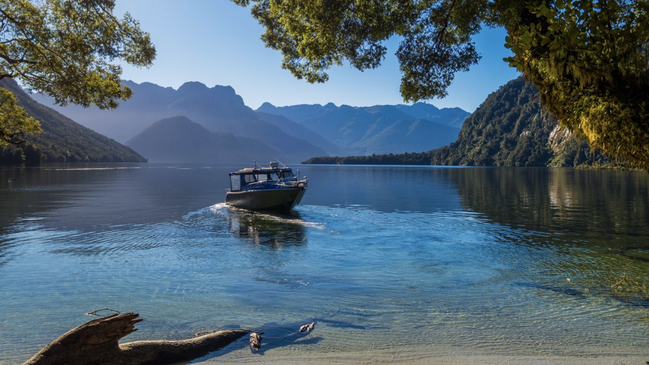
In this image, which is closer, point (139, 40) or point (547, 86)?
point (547, 86)

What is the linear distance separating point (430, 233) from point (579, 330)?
14352 millimetres

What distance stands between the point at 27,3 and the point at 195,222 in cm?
1861

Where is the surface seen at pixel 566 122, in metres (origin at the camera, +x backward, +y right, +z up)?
(-7.70, 5.13, 1.26)

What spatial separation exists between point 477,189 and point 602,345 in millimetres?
52957

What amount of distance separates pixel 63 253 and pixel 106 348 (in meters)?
14.7

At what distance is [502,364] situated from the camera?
707 cm

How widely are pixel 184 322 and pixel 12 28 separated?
1247cm

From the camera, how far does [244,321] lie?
943cm

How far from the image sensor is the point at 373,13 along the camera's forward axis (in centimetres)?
1259

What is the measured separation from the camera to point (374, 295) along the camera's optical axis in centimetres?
1143

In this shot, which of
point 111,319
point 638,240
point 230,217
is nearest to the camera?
point 111,319

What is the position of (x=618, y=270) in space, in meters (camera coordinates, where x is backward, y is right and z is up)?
(-14.09, 11.43, -3.44)

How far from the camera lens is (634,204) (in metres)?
36.2

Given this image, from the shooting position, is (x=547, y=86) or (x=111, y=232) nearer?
(x=547, y=86)

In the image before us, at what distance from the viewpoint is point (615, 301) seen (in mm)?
10586

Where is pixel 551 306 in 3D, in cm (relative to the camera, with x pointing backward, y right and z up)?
(-1023, 640, -351)

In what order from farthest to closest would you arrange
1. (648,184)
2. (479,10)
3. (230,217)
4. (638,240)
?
(648,184)
(230,217)
(638,240)
(479,10)

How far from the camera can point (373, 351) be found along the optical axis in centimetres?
769

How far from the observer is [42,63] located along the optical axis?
13.3m

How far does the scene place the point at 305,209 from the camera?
3662 cm

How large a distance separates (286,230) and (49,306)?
1550cm

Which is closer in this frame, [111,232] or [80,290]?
[80,290]
